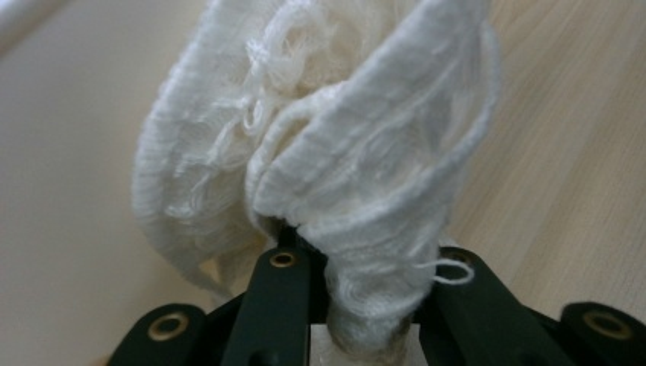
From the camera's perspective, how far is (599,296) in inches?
5.21

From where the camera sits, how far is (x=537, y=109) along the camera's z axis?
6.81 inches

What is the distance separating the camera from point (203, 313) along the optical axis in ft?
0.203

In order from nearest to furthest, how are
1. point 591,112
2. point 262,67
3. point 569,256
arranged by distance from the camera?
1. point 262,67
2. point 569,256
3. point 591,112

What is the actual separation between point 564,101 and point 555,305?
10.4 cm

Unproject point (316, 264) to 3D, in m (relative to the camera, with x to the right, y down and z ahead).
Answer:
(-0.002, 0.019, 0.076)

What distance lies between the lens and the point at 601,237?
0.141 meters

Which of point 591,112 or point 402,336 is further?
point 591,112

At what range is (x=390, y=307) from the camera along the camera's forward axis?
0.227 feet

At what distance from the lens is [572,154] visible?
0.158 meters

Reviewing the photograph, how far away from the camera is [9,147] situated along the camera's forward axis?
0.223 m

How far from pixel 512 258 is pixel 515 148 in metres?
0.057

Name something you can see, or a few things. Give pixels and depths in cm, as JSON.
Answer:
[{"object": "white cloth", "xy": [319, 153], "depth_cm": 6.1}]

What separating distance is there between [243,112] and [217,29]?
0.059 feet

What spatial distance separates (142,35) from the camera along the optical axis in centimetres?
24.1

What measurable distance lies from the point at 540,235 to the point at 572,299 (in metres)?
0.028

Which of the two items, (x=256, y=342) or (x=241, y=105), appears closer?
(x=256, y=342)

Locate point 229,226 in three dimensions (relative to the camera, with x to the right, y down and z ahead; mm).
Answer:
(-26, 12, 91)
